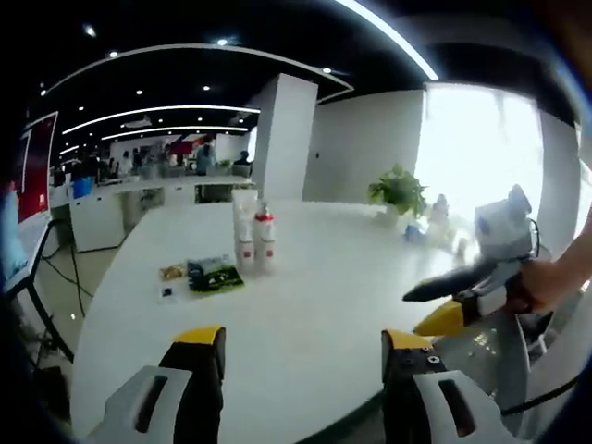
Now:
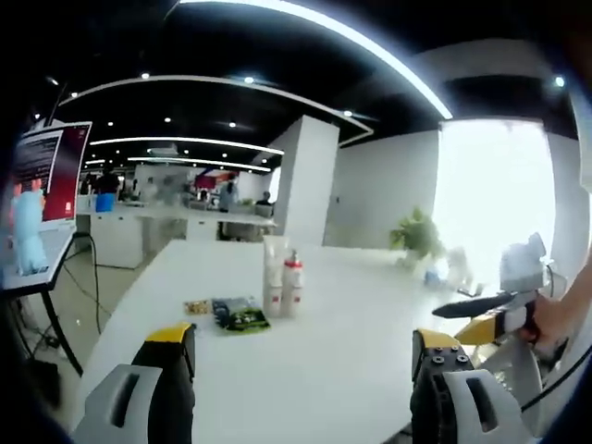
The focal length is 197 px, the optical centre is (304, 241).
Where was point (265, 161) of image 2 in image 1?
[241, 121]
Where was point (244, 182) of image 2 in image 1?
[221, 144]
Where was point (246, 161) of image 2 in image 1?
[222, 123]
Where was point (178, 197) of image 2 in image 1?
[155, 167]
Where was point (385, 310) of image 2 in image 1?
[363, 263]
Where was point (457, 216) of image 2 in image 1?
[440, 175]
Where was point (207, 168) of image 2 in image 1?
[183, 134]
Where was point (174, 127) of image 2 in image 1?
[146, 98]
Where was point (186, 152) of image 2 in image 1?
[160, 121]
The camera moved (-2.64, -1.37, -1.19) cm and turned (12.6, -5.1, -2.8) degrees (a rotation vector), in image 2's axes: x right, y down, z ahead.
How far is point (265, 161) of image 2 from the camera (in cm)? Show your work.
In image 1: (241, 121)
Lens distortion: too large to triangulate
Estimated depth ≈ 496.1 cm
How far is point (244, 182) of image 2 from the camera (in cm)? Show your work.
In image 1: (221, 144)
Lens distortion: too large to triangulate
Estimated depth ≈ 482.7 cm
